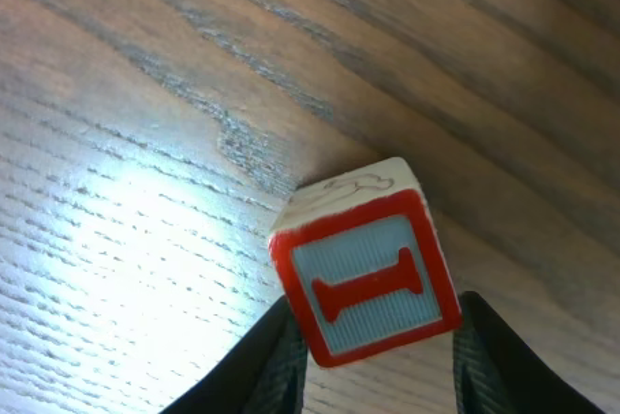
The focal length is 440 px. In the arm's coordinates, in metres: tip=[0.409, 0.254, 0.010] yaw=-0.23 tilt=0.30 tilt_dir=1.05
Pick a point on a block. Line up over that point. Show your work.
Block: at (357, 256)
Spot straight below the gripper: (371, 328)
Error right in the image: about -0.004 m
Error up in the image: about 0.021 m
Image right, in the arm's axes = (cos(yaw), sin(yaw)) = (cos(-0.23), sin(-0.23)) = (0.974, -0.228)
Image up, in the arm's axes = (-sin(yaw), cos(yaw)) = (0.228, 0.974)
Move = error right * image right + error up * image up = -0.004 * (0.974, -0.228) + 0.021 * (0.228, 0.974) = (0.001, 0.021) m
New position = tip + move = (0.409, 0.254) + (0.001, 0.021) = (0.410, 0.275) m
Distance to move = sqrt(0.001^2 + 0.021^2) = 0.021 m
Lined up before the move (within 0.02 m)? 0.021 >= 0.02, so no
